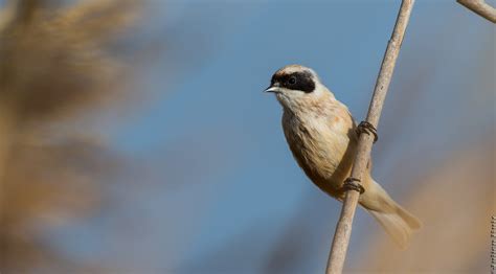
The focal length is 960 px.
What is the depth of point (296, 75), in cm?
45.5
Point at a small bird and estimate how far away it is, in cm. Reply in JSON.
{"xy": [332, 146], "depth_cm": 43.6}
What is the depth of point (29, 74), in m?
0.270
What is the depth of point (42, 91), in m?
0.273
